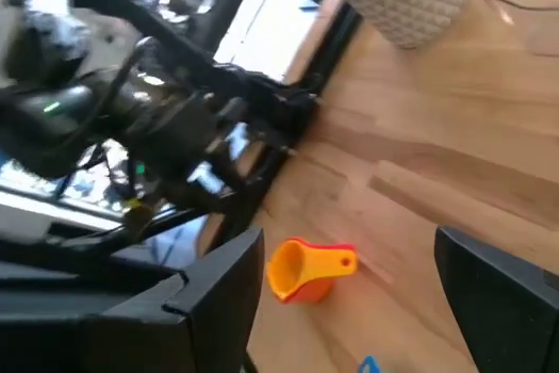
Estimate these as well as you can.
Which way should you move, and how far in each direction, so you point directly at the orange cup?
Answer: left 0.029 m / down 0.188 m
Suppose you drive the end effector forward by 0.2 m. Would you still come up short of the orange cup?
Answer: yep
